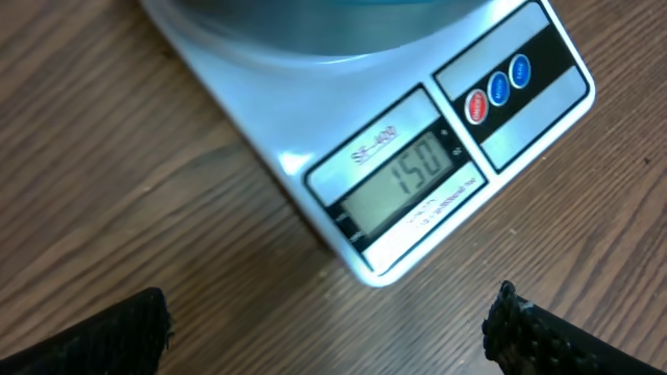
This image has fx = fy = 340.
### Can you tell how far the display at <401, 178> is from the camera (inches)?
Roughly 5.8 in

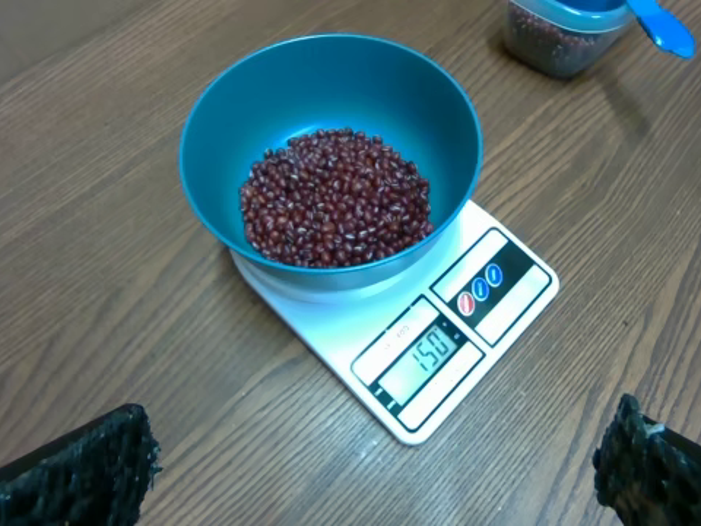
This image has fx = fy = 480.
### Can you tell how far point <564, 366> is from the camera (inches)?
Roughly 11.8 in

